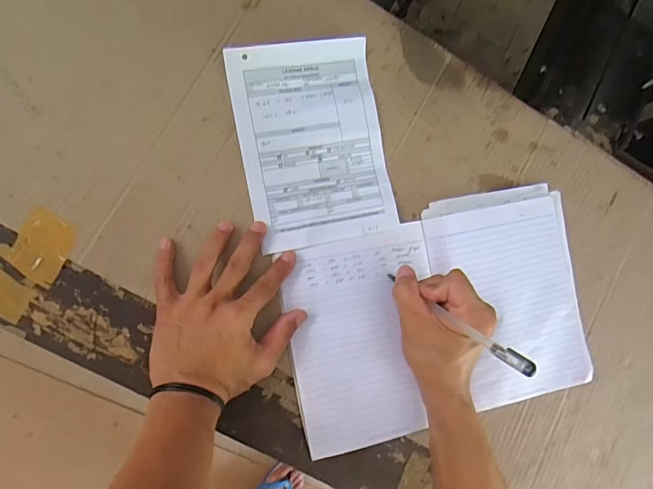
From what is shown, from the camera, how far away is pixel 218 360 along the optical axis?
34.8cm

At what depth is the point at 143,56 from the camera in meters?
0.407

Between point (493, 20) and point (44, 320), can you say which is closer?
point (44, 320)

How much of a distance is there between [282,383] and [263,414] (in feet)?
0.113

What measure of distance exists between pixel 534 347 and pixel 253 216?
0.332m

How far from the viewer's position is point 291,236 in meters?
0.415

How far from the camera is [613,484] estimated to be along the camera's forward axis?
0.462 metres

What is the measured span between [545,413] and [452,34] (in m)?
1.340

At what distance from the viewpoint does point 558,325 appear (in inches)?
17.90

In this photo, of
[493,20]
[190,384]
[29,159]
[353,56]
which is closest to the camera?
[190,384]

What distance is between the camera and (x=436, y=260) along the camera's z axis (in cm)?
43.8

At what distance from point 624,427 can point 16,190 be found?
2.237 feet

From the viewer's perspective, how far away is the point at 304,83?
17.01 inches

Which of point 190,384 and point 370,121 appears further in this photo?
point 370,121

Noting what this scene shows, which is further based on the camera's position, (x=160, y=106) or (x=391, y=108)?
(x=391, y=108)

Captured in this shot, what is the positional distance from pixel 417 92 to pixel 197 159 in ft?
0.808

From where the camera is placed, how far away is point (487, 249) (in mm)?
447

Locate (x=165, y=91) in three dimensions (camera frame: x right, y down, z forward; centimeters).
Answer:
(-16.0, -15.1, 40.9)

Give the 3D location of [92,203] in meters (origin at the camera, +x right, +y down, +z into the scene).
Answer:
(-0.219, -0.038, 0.388)

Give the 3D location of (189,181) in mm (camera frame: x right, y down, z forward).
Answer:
(-134, -62, 407)

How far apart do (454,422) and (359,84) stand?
1.131 ft

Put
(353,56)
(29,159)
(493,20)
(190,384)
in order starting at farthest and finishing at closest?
(493,20)
(353,56)
(29,159)
(190,384)

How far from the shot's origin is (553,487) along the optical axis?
0.446 metres
